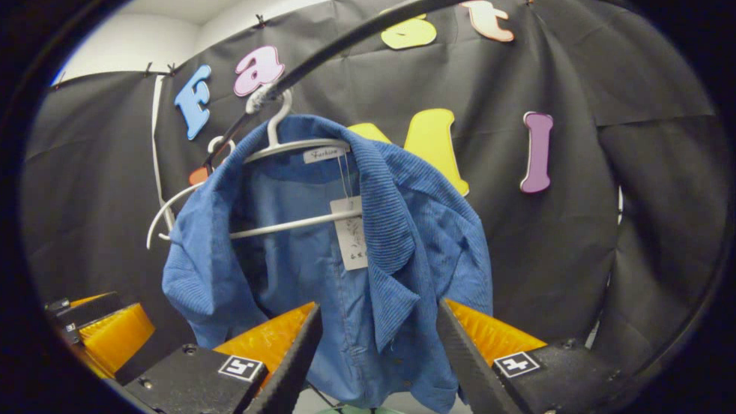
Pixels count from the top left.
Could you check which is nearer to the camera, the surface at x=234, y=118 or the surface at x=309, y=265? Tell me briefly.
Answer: The closer one is the surface at x=309, y=265.
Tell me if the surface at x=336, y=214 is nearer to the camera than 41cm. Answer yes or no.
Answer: yes
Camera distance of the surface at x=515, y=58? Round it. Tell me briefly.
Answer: Roughly 57cm.
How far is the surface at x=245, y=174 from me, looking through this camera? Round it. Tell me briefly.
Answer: Its depth is about 25cm.
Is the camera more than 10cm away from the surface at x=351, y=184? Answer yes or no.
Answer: yes
